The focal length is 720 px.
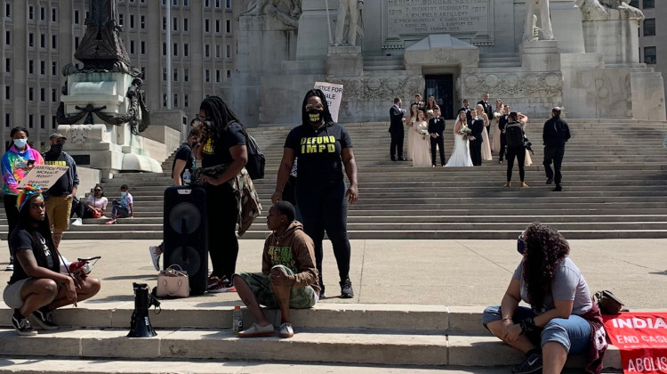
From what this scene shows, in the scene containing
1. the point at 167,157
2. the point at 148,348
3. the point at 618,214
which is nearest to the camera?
the point at 148,348

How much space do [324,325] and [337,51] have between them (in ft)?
78.2

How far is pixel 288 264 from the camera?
528 centimetres

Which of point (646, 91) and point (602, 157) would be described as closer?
point (602, 157)

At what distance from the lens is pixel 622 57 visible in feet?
103

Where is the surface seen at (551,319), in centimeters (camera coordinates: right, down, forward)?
(136, 82, 452)

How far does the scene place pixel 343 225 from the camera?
6.00m

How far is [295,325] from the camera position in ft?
17.6

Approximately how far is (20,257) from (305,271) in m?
2.06

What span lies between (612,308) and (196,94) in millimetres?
74530

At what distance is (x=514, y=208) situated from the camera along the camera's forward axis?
1401cm

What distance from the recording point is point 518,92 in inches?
1092

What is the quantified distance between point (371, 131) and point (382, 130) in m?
0.39

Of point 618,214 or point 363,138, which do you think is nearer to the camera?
point 618,214

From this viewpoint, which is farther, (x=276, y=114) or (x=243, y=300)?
(x=276, y=114)

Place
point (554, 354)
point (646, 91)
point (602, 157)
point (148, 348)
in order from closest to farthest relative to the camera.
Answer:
point (554, 354), point (148, 348), point (602, 157), point (646, 91)

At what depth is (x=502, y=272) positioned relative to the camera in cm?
752

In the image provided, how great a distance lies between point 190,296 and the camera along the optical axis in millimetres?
6082

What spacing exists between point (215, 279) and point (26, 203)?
1.79 m

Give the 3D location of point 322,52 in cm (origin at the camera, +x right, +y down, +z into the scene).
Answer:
(-47, -574, 3089)

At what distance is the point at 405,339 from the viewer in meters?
5.00

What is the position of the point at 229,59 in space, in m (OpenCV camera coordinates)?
(-11.31, -13.81, 78.44)

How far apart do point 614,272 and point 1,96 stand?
70669mm
